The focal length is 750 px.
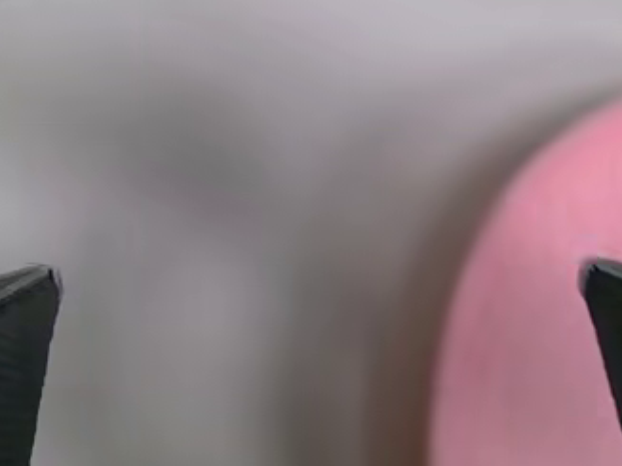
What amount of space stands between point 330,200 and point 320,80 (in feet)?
0.104

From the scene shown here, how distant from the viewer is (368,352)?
150 mm

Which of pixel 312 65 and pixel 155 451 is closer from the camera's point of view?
pixel 155 451

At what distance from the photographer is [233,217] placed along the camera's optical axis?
6.19 inches

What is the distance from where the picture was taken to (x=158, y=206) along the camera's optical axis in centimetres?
15.4

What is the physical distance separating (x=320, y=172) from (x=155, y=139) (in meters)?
0.037

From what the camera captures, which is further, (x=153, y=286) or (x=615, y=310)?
(x=153, y=286)

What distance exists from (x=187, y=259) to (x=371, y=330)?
0.130 feet

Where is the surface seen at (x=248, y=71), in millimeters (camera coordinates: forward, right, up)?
(173, -15, 37)

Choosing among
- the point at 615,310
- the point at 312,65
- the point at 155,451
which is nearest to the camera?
the point at 615,310

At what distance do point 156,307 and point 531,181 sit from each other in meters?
0.084

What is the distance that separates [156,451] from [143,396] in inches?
0.40

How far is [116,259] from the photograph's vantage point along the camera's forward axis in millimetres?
146

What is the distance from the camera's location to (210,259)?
0.498 ft

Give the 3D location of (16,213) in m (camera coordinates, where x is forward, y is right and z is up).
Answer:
(0.144, -0.058, 0.004)

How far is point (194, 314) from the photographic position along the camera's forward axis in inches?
5.74

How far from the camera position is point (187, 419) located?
0.447 feet

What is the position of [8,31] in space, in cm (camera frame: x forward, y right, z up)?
(16.2, -6.7, 4.5)

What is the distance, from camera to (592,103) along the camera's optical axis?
192mm

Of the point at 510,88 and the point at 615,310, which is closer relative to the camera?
the point at 615,310

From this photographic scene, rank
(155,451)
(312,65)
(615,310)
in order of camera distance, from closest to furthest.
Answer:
(615,310)
(155,451)
(312,65)

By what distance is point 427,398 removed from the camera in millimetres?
147

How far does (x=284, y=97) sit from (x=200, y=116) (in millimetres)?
20
